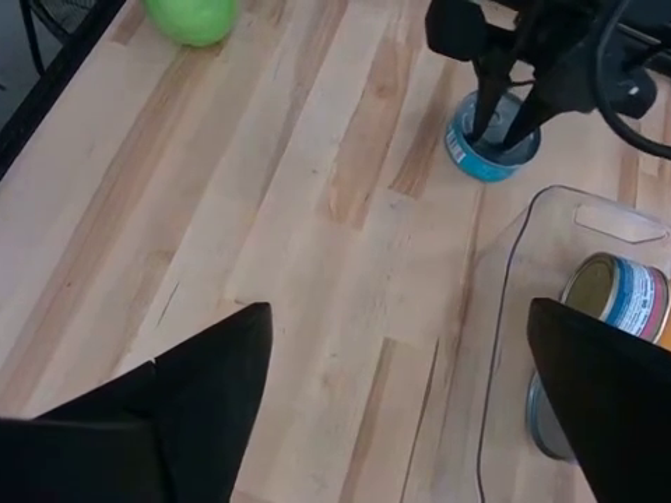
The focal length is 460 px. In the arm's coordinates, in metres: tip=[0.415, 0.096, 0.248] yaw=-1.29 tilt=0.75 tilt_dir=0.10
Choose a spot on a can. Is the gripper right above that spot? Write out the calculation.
Can: pixel (617, 288)
Where the gripper would land: (325, 397)
Error right in the picture ≈ 0.206 m
Error up in the picture ≈ 0.075 m
Picture right, in the arm's axes = (cos(yaw), sin(yaw)) = (cos(-1.29), sin(-1.29)) = (0.277, -0.961)
Picture up, in the arm's axes = (-sin(yaw), cos(yaw)) = (0.961, 0.277)
Move = error right × picture right + error up × picture up = 0.206 × (0.277, -0.961) + 0.075 × (0.961, 0.277) = (0.129, -0.177) m
New position = tip + move = (0.415, 0.096) + (0.129, -0.177) = (0.544, -0.081) m
Distance to move = √(0.129² + (-0.177)²) = 0.219 m
Lined up (within 0.02 m)? 0.219 ≥ 0.02, so no
